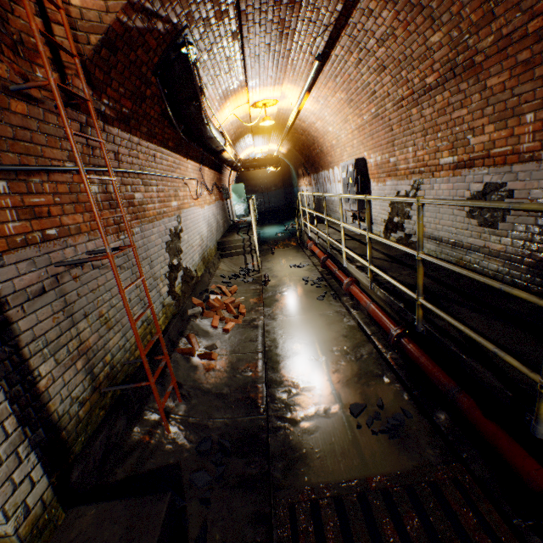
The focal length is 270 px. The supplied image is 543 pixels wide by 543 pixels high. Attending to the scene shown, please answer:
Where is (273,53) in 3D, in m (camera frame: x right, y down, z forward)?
(0.04, -3.81, 4.76)

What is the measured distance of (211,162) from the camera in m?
9.45

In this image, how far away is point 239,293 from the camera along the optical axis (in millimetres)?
6684

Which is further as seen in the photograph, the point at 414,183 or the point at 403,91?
the point at 414,183

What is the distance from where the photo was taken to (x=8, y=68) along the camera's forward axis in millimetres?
1828

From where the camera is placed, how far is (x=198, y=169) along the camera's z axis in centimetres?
780

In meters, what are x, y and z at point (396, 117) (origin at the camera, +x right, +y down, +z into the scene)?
(2.24, -2.76, 4.86)

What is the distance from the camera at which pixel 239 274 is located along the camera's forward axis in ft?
27.0

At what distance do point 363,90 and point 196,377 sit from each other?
19.2 feet

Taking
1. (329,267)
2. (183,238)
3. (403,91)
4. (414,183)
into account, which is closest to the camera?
(403,91)

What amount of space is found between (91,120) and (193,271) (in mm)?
3757

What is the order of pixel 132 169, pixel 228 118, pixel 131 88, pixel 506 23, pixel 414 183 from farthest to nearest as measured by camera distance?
pixel 228 118, pixel 414 183, pixel 132 169, pixel 131 88, pixel 506 23

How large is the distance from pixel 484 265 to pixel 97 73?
5002 millimetres

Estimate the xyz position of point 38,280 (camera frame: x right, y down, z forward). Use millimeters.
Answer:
(-1763, 67, 2055)

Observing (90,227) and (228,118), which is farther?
(228,118)

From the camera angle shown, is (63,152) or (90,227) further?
(90,227)

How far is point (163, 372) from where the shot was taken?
348 centimetres

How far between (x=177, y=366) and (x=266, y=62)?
548 centimetres

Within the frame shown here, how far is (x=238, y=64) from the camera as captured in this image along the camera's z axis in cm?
515

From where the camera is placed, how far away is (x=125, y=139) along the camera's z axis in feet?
11.5

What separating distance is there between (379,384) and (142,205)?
408 centimetres

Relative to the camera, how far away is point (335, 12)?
12.4 ft

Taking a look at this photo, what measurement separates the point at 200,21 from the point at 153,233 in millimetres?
2914
